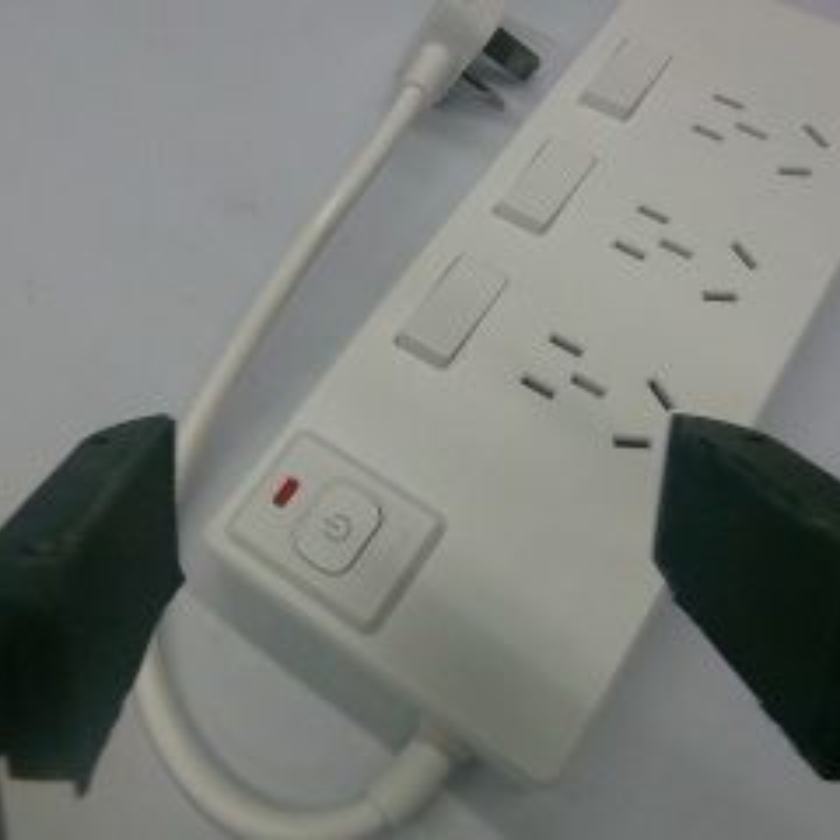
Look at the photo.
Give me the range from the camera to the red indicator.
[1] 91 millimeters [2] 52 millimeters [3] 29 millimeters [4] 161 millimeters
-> 4
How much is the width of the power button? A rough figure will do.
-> 18 millimeters
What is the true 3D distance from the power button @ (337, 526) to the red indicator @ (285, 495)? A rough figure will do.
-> 13 millimeters
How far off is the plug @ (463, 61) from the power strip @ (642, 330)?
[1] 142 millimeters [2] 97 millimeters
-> 2
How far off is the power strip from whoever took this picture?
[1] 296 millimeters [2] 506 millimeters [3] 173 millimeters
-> 3
